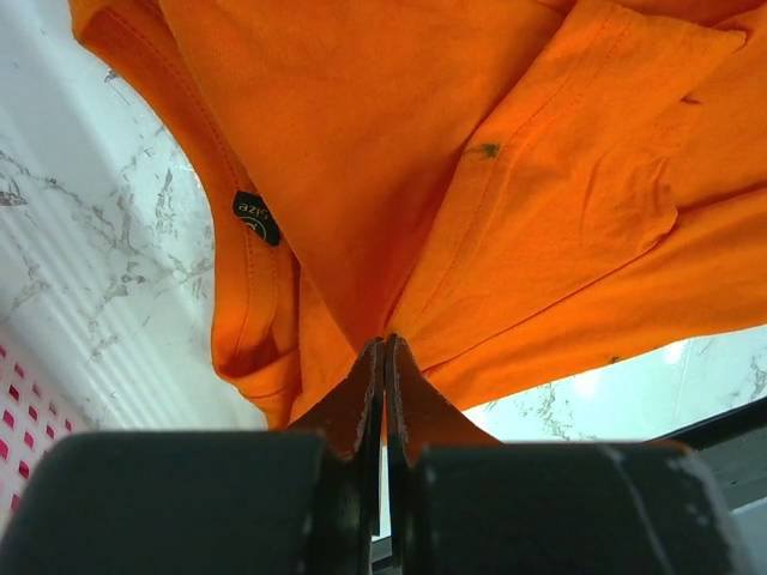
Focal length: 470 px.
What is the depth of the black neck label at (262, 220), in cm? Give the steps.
Actual span ≈ 2.2 cm
Opposite edges: (236, 194), (279, 237)
Span in the image = √((279 − 236)² + (237 − 194)²) = 61 px
Depth = focal length × actual span ÷ span in the image = 470 × 2.2 ÷ 61 = 17.0 cm
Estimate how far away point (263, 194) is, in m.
0.169
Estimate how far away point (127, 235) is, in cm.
17.5
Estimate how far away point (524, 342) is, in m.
0.249
